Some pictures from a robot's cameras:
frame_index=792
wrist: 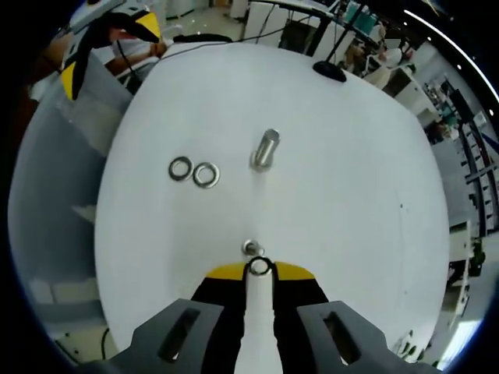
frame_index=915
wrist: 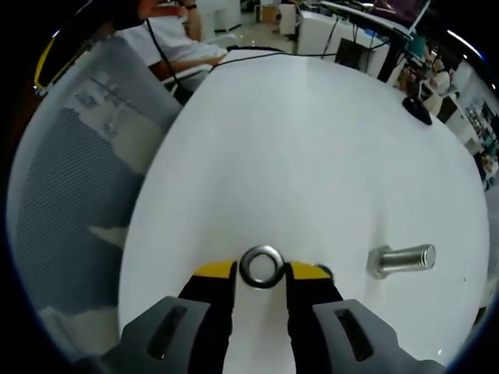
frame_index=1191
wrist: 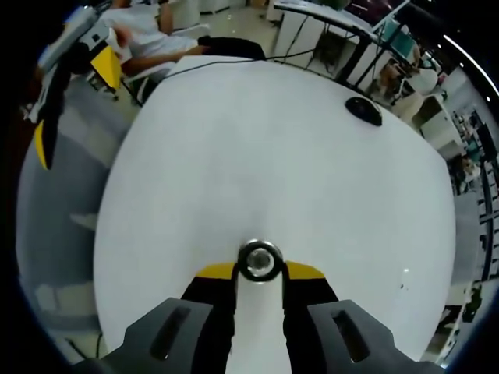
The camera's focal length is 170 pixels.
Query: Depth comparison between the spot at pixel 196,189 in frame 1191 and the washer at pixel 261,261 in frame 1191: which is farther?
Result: The spot at pixel 196,189 in frame 1191.
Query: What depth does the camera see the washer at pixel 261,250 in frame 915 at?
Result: ~124 mm.
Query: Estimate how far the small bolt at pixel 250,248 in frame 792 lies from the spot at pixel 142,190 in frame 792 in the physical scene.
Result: ~161 mm.
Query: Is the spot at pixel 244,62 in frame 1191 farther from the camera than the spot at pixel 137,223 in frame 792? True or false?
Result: True.
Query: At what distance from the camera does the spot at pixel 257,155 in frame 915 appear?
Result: ~159 mm.
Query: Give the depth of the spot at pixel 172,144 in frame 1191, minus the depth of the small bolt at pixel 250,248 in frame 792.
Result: 31 mm.
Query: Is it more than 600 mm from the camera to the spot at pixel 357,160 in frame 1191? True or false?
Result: False.
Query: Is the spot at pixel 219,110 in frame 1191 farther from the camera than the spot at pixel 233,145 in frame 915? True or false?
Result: True.
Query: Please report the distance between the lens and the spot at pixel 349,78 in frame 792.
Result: ~378 mm.
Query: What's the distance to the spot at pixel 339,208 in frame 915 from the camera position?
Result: ~137 mm.
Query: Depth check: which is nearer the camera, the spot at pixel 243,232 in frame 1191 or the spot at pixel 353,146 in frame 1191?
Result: The spot at pixel 243,232 in frame 1191.
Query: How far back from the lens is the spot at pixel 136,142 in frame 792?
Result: ~201 mm.
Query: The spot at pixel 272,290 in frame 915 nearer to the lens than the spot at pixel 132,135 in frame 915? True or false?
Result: True.
